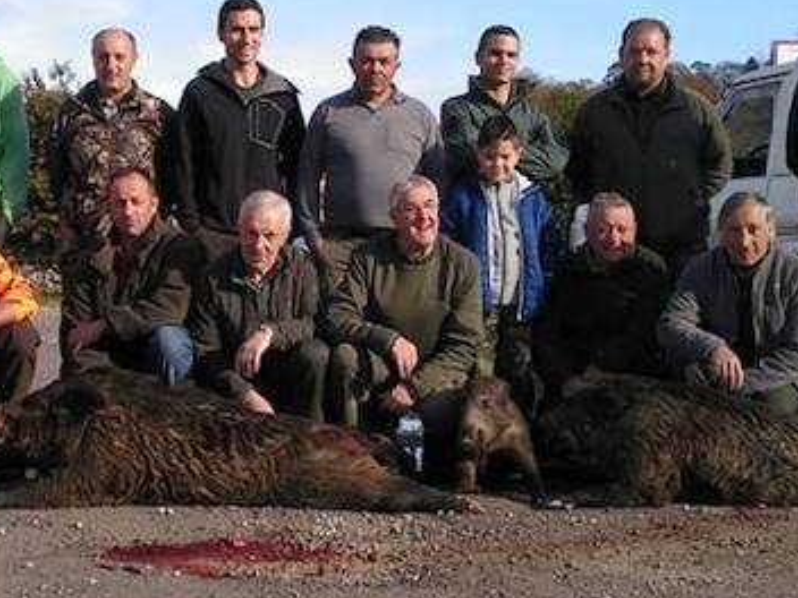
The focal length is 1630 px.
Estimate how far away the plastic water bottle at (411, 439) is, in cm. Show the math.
Endpoints: (414, 411), (415, 475)
True size ≈ 30.6 cm
Size in pixels = sqrt((415 - 414)^2 + (475 - 411)^2) = 64 px
Distance = focal length * true size / size in pixels = 1630 * 30.6 / 64 = 779.3 cm
